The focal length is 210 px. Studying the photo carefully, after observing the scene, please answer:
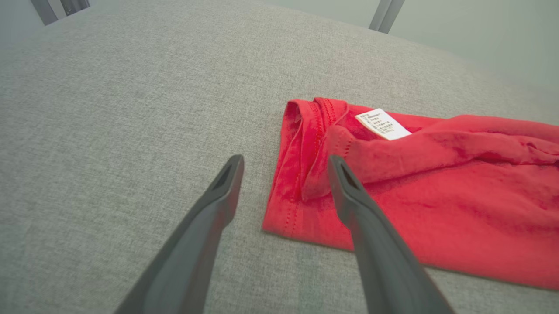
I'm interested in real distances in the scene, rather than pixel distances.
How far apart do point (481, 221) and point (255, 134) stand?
16.9 centimetres

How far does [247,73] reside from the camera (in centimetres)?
20.3

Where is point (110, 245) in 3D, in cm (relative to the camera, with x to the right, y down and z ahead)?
(-9.1, 5.2, 10.9)

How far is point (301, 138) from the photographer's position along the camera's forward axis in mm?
140

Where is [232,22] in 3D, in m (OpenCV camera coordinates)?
(-0.062, -0.162, 0.272)

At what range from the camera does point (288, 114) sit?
0.544ft

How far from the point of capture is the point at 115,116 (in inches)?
5.99

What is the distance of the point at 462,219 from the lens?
0.139 meters

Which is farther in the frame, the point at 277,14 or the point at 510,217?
the point at 277,14

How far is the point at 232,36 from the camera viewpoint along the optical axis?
24.5 cm

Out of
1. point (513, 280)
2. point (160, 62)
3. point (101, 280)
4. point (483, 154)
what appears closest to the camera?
point (101, 280)

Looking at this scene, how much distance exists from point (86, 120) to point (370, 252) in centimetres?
19.4

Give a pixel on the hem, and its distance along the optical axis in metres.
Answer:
(284, 213), 0.122 metres

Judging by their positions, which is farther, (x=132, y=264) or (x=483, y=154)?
(x=483, y=154)

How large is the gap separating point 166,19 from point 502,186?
37.6 cm

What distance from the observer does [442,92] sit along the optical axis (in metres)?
0.240

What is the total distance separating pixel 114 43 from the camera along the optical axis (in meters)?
0.208

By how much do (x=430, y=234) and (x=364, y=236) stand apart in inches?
3.77
